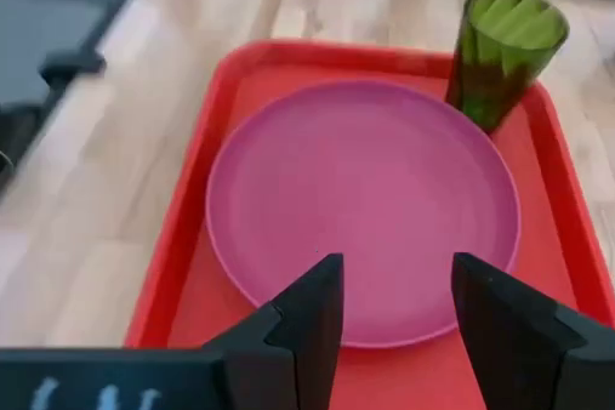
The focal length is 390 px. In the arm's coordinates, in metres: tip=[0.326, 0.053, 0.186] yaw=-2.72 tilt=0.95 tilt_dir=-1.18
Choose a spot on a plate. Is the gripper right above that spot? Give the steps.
Plate: pixel (363, 211)
Spot straight below the gripper: (359, 384)
Gap right in the image: about 0.003 m
Gap up in the image: about 0.138 m
Image right, in the arm's axes = (cos(yaw), sin(yaw)) = (cos(-2.72), sin(-2.72)) = (-0.912, -0.409)
Image up, in the arm's axes = (-sin(yaw), cos(yaw)) = (0.409, -0.912)
Move = gap right * image right + gap up * image up = 0.003 * (-0.912, -0.409) + 0.138 * (0.409, -0.912) = (0.054, -0.127) m
New position = tip + move = (0.326, 0.053) + (0.054, -0.127) = (0.380, -0.074) m
Distance to move = sqrt(0.054^2 + (-0.127)^2) = 0.138 m
Lined up (within 0.02 m)? 0.138 >= 0.02, so no
